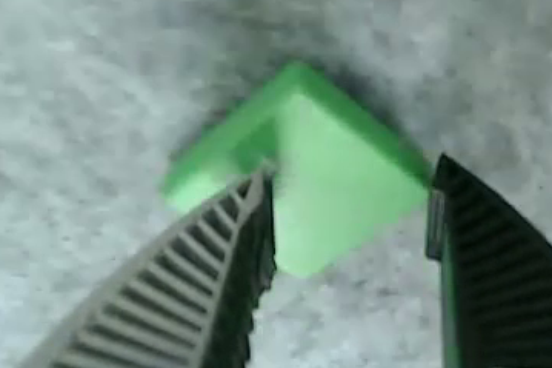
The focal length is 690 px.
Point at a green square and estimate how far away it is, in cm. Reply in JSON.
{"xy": [346, 180], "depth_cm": 12.2}
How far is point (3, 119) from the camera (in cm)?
11.8
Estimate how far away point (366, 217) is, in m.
0.128
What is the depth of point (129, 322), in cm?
8.8
